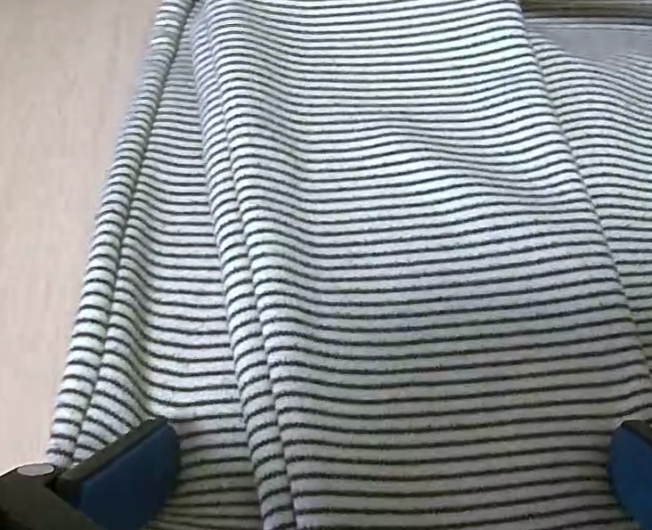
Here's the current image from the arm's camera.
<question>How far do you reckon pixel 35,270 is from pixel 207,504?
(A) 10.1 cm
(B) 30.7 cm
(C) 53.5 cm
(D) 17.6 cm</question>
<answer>A</answer>
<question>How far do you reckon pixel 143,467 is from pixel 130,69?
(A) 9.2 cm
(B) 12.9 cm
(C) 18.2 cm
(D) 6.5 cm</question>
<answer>C</answer>
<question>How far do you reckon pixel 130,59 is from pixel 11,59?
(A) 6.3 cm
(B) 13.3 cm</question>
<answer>A</answer>
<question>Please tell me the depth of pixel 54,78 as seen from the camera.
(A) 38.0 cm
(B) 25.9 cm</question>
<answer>B</answer>
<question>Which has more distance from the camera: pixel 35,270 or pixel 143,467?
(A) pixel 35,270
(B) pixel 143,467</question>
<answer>A</answer>
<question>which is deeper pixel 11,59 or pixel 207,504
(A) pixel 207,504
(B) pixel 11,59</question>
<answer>B</answer>
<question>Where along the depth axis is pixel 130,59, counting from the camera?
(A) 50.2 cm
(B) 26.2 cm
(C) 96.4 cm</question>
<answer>B</answer>
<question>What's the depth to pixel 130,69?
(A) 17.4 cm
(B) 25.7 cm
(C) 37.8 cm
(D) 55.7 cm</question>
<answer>B</answer>
